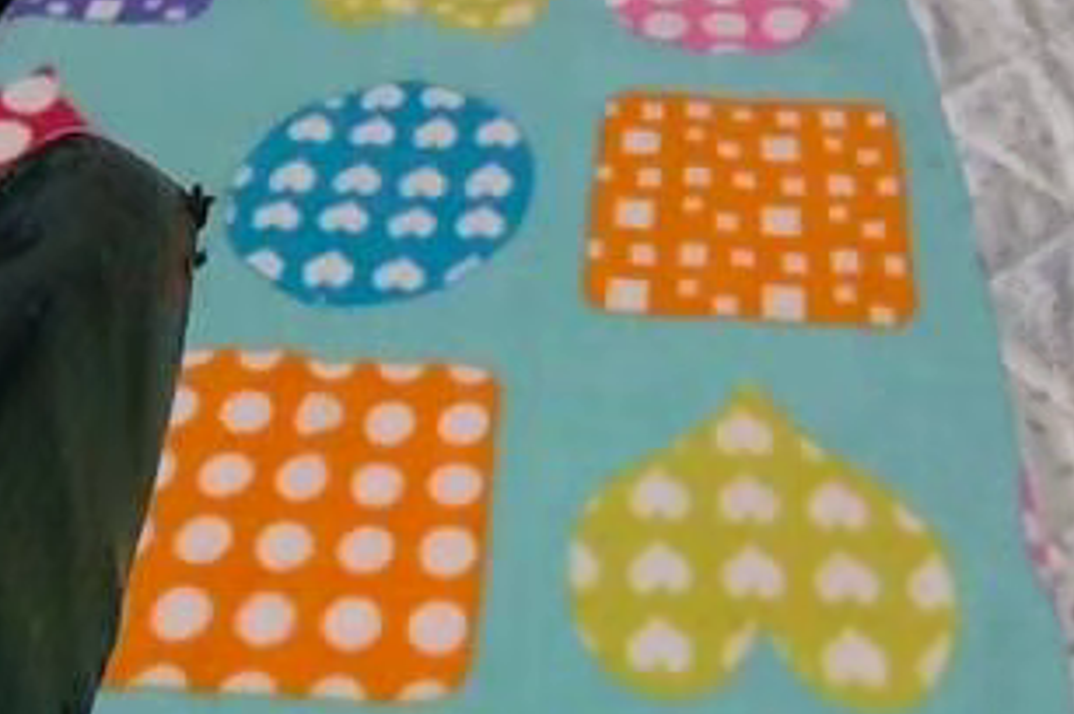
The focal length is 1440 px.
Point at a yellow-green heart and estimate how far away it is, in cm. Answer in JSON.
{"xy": [739, 533], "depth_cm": 49.6}
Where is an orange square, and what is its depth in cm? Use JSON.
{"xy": [313, 551], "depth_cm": 48.8}
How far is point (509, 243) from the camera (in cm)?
60.5
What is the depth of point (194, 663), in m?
0.457
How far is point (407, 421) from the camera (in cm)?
53.3
